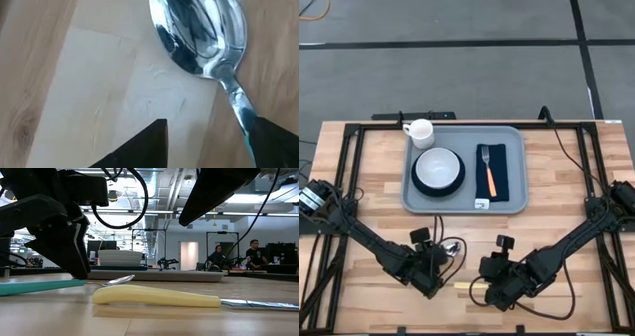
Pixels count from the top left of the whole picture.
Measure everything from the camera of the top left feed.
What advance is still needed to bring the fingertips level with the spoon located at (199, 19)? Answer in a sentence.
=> The spoon located at (199, 19) lies ahead of the gripper tips, along the gripper axis, by 3.0 cm.
